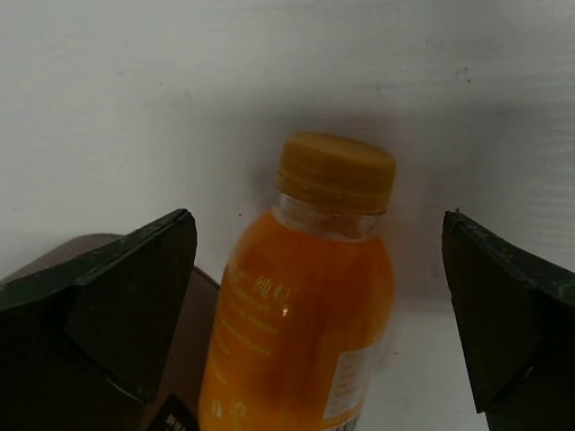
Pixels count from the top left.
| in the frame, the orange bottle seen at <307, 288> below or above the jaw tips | below |
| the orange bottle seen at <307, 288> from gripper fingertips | 2.3 cm |
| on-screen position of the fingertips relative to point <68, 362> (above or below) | above |
